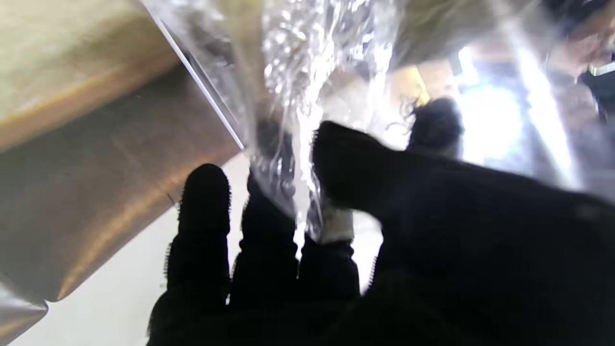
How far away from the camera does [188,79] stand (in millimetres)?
495

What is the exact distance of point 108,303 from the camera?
357mm

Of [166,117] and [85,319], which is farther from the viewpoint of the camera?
[166,117]

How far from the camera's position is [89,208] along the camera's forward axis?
37.0cm

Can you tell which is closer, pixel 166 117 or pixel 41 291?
pixel 41 291

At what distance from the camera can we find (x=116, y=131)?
0.408 m

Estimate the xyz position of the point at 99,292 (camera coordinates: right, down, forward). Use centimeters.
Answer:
(-28.4, 16.5, 35.5)

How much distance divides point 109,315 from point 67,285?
2.66 inches

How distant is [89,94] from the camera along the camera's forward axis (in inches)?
15.22

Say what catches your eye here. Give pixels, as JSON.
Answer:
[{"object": "film", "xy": [297, 72]}]

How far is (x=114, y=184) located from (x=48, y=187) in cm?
7.3

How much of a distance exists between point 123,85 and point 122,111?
42mm

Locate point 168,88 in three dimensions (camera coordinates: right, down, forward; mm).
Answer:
(-248, -151, 468)

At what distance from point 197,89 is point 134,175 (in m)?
0.197

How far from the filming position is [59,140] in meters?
0.365

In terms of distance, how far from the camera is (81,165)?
37.5cm

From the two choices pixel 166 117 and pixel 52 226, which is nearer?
pixel 52 226

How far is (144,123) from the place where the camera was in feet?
1.425
